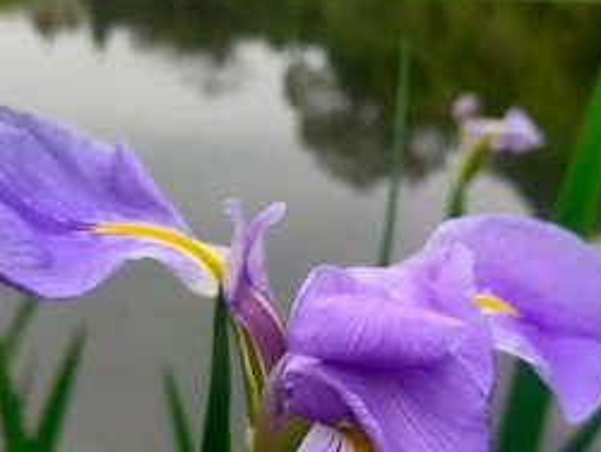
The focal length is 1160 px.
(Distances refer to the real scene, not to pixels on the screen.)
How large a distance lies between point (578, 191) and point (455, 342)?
0.24m

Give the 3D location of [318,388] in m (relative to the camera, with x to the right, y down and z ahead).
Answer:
(0.00, 0.03, 0.21)

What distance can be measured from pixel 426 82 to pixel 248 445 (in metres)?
2.74

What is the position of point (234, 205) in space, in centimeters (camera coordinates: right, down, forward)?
(-1, 0, 26)

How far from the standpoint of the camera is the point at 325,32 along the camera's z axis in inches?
130

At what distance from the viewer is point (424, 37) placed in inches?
140

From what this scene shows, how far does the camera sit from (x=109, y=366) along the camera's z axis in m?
1.08

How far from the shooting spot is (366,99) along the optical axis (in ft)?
7.93

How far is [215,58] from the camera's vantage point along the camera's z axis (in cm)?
196

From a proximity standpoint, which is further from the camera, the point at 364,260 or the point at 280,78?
the point at 280,78

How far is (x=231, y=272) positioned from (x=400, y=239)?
3.50 feet

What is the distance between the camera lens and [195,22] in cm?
249

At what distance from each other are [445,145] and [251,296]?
6.12 ft

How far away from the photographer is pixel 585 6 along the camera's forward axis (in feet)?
14.5

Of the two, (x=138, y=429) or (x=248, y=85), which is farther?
(x=248, y=85)

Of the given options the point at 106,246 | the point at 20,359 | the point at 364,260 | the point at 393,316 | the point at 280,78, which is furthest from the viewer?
the point at 280,78

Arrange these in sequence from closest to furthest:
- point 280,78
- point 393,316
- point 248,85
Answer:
point 393,316
point 248,85
point 280,78

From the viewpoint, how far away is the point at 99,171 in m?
0.26

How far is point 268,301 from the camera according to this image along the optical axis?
25cm

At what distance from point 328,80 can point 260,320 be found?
2.38 metres

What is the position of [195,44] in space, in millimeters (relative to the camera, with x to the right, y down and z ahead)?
(-183, -319, 2082)

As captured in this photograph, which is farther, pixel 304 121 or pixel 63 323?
pixel 304 121

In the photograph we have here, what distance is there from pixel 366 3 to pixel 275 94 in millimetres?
2519
